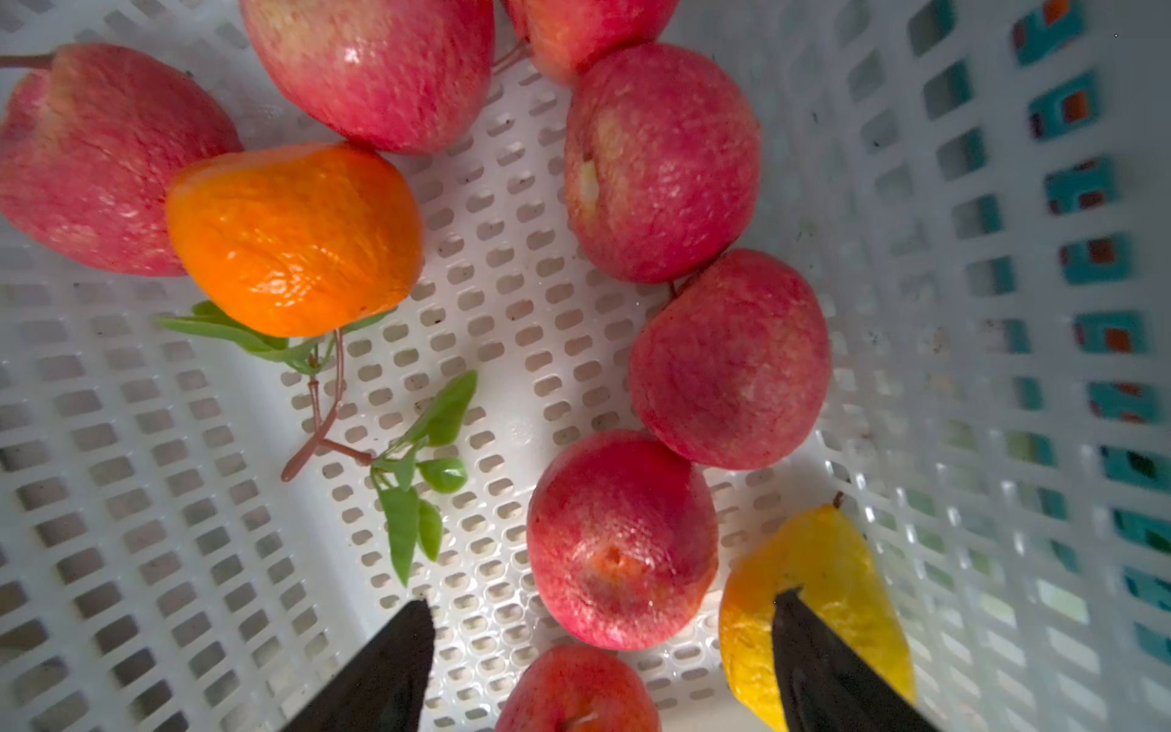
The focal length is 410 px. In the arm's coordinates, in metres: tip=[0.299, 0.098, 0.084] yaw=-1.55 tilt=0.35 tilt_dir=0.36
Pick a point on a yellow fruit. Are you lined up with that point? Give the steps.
Yellow fruit: pixel (815, 555)
Going straight down, the gripper lands at: (595, 580)
Offset right in the image ≈ 0.065 m
Offset up in the image ≈ -0.003 m
Image right, in the arm's axes = (cos(yaw), sin(yaw)) = (cos(-1.55), sin(-1.55)) = (0.021, -1.000)
Image up, in the arm's axes = (-sin(yaw), cos(yaw)) = (1.000, 0.021)
Move = offset right × image right + offset up × image up = 0.065 × (0.021, -1.000) + (-0.003) × (1.000, 0.021) = (-0.002, -0.065) m
Target = tip + move = (0.299, 0.098) + (-0.002, -0.065) = (0.297, 0.033) m
Distance to move = √((-0.002)² + (-0.065)²) = 0.065 m
Lined up (within 0.02 m)? 0.065 ≥ 0.02, so no
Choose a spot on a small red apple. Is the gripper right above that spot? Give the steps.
Small red apple: pixel (665, 130)
Going straight down, the gripper lands at: (595, 580)
Offset right in the image ≈ 0.015 m
Offset up in the image ≈ 0.101 m
Image right, in the arm's axes = (cos(yaw), sin(yaw)) = (cos(-1.55), sin(-1.55)) = (0.021, -1.000)
Image up, in the arm's axes = (-sin(yaw), cos(yaw)) = (1.000, 0.021)
Move = offset right × image right + offset up × image up = 0.015 × (0.021, -1.000) + 0.101 × (1.000, 0.021) = (0.101, -0.013) m
Target = tip + move = (0.299, 0.098) + (0.101, -0.013) = (0.400, 0.085) m
Distance to move = √(0.101² + (-0.013)²) = 0.102 m
Lined up (within 0.02 m)? 0.102 ≥ 0.02, so no
